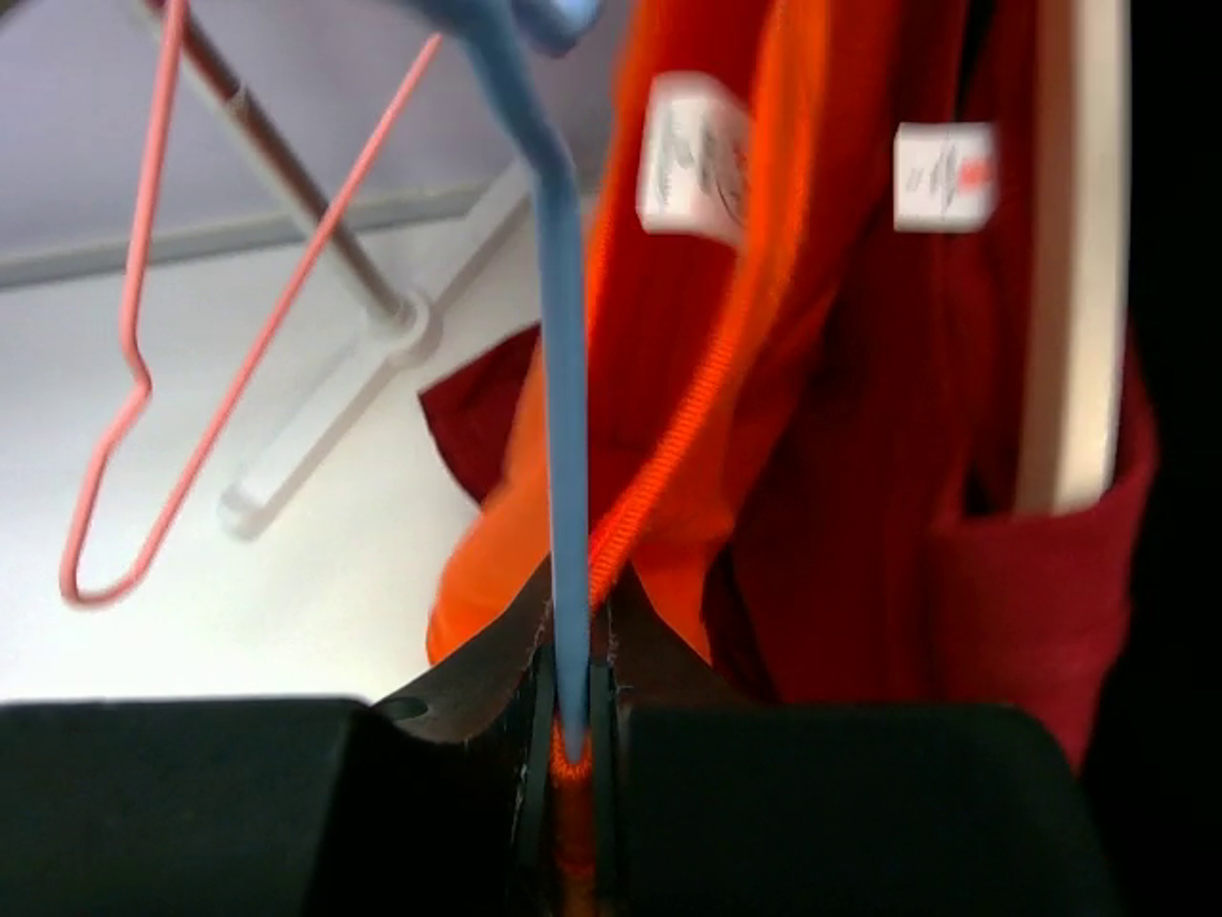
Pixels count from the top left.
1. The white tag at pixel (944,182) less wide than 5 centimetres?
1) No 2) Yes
2
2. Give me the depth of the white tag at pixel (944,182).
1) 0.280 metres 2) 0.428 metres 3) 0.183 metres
3
